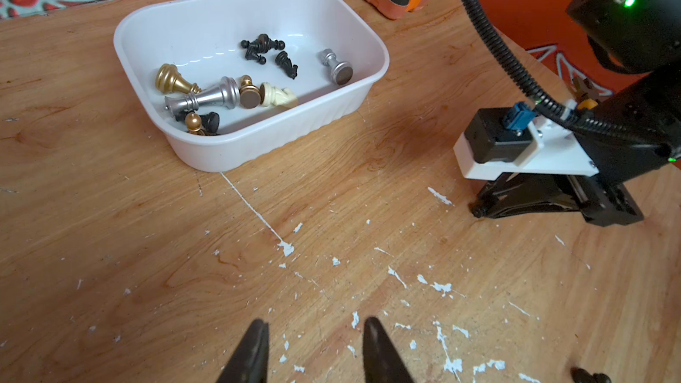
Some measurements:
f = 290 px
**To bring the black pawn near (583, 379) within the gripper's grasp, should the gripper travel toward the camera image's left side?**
no

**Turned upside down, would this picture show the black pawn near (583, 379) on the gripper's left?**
yes

